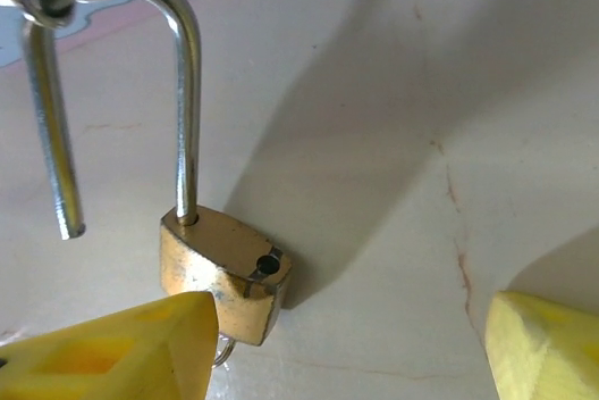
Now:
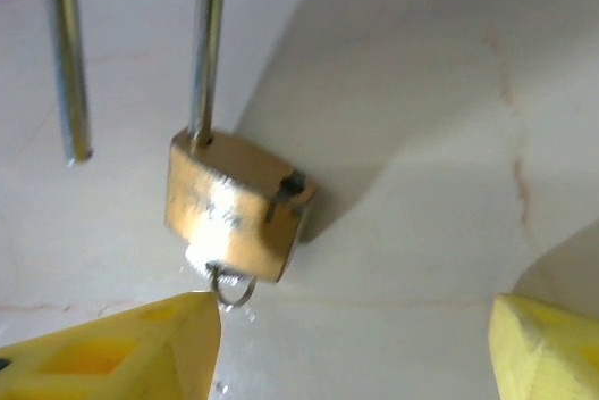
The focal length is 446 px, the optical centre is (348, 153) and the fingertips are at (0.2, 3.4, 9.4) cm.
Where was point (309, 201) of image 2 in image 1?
[281, 280]
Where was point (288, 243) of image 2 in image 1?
[267, 313]
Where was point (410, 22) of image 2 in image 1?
[369, 121]
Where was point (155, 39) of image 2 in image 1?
[148, 115]
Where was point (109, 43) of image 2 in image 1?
[106, 115]
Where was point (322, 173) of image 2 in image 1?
[299, 249]
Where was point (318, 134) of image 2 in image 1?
[295, 214]
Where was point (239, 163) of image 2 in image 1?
[221, 244]
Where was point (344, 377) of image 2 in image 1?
out of view
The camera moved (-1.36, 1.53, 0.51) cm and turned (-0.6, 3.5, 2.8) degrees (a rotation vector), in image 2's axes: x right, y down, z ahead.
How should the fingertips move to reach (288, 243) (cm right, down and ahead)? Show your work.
Same point in image 1: (267, 313)
Lens distortion: small
Without the rotation = (267, 313) rotated by (0.6, -3.5, -2.8) degrees = (247, 314)
Parallax in y = 314 - 243 = 71 px
Pixels from centre = 314 - 153 = 161 px
Depth = (focal length × move down - pixels from centre × move ahead) / parallax = (446 × 1.53 - 161 × 0.51) / 71 = (682.38 - 82.11) / 71 = 600.27 / 71 = 8.5 cm
Right of the camera = (x - centre x) × depth / focal length = (288 - 348) × 8.5 / 446 = -1.1 cm
Down from the camera = (y - centre y) × depth / focal length = (243 - 153) × 8.5 / 446 = 1.7 cm
Offset = (right, down, depth) - fingertips = (-1.1, 1.7, 8.5) - (0.2, 3.4, 9.4) = (-1.3, -1.7, -0.9) cm
Is that point where the fingertips would close? no
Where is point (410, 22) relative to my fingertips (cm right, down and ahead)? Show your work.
Same point in image 1: (369, 121)
Lens distortion: small
Without the rotation = (369, 121) rotated by (0.6, -3.5, -2.8) degrees = (340, 116)
Parallax in y = 116 - 22 = 94 px
Pixels from centre = 116 - 153 = -37 px
Depth = (focal length × move down - pixels from centre × move ahead) / parallax = (446 × 1.53 - (-37) × 0.51) / 94 = (682.38 - (-18.87)) / 94 = 701.25 / 94 = 7.5 cm
Right of the camera = (x - centre x) × depth / focal length = (410 - 348) × 7.5 / 446 = 1.0 cm
Down from the camera = (y - centre y) × depth / focal length = (22 - 153) × 7.5 / 446 = -2.2 cm
Offset = (right, down, depth) - fingertips = (1.0, -2.2, 7.5) - (0.2, 3.4, 9.4) = (0.8, -5.6, -1.9) cm
Is that point where the fingertips would close? no
